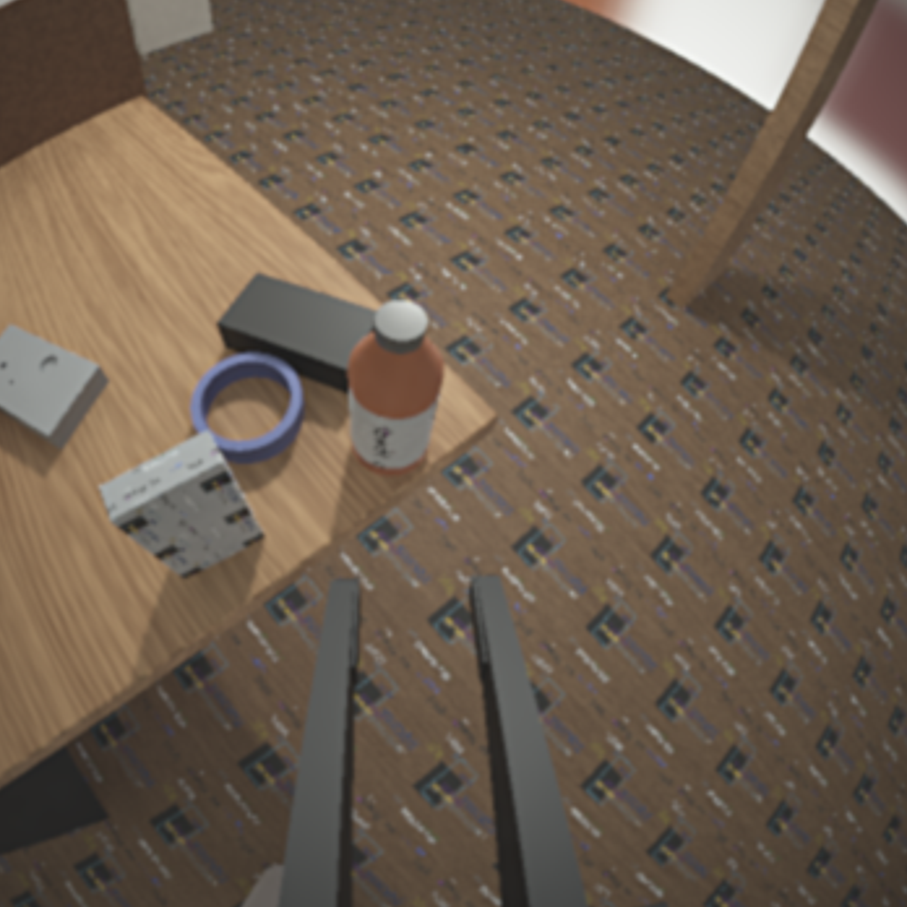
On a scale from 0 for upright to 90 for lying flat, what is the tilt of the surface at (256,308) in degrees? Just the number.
90
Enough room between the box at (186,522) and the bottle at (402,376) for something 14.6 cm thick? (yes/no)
no
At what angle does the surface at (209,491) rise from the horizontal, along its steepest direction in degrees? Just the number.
90
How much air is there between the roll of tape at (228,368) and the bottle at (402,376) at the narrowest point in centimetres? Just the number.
4.2
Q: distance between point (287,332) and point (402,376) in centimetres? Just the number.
16.0
